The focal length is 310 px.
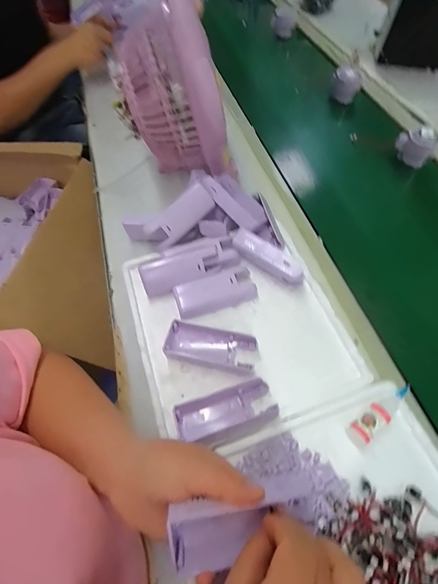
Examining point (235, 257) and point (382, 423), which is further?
point (235, 257)

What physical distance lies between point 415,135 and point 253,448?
603 millimetres

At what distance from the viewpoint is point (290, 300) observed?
427mm

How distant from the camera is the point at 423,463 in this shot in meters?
0.314

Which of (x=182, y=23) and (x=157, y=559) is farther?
(x=182, y=23)

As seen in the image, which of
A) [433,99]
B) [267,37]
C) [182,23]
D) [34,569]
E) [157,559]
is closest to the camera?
[34,569]

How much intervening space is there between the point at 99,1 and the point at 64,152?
374 mm

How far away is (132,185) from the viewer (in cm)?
57.7

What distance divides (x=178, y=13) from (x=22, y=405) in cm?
46.6

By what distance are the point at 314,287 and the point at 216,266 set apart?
0.459 ft

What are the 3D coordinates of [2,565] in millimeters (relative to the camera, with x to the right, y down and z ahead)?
(-126, 160, 180)

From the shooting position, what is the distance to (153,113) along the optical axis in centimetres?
42.0

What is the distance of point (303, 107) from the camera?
1.269 m

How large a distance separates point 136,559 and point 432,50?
108.9cm

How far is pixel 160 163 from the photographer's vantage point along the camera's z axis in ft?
1.858

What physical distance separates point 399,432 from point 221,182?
0.404 m

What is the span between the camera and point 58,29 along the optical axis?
0.848 meters

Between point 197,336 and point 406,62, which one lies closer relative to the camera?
point 197,336

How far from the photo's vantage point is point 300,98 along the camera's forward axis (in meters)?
1.251

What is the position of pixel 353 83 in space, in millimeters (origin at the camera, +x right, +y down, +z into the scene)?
(299, -464, 686)

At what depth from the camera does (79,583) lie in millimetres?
197

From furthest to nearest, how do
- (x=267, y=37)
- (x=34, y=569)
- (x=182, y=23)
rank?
(x=267, y=37) → (x=182, y=23) → (x=34, y=569)

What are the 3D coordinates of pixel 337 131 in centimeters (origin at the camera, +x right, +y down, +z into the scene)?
(30.1, -40.8, 78.4)
